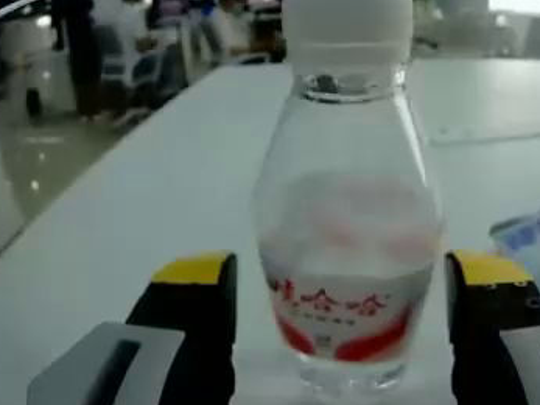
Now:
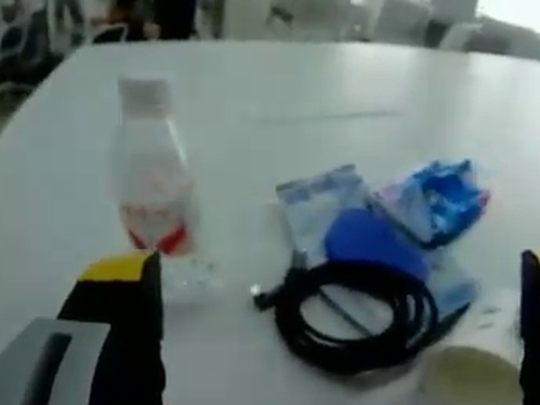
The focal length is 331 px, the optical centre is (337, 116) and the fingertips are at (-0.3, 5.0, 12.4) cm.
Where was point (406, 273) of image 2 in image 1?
out of view
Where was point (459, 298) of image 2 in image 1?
out of view
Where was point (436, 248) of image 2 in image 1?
out of view
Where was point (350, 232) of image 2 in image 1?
out of view
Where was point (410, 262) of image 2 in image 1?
out of view
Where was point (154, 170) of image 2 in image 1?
[330, 205]
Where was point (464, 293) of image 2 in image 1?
out of view
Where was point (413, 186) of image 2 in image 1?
out of view
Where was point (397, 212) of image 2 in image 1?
out of view
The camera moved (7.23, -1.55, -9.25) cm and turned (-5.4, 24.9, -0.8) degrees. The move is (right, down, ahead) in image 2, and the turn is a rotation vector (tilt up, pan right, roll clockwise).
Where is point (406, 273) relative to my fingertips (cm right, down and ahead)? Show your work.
Match in image 1: out of view, so can't triangulate
Depth ≈ 24.4 cm
Right of the camera ≈ 5.6 cm
Down from the camera ≈ 12.8 cm
From the fingertips = (right, down, depth) - fingertips = (5.6, 12.8, 24.4) - (-0.3, 5.0, 12.4) = (5.9, 7.8, 12.0) cm
Between the fingers? no
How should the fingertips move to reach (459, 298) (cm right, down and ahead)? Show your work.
Match in image 1: out of view, so can't triangulate
Depth ≈ 23.4 cm
Right of the camera ≈ 10.3 cm
Down from the camera ≈ 15.3 cm
From the fingertips = (right, down, depth) - fingertips = (10.3, 15.3, 23.4) - (-0.3, 5.0, 12.4) = (10.6, 10.3, 11.0) cm
Between the fingers? no
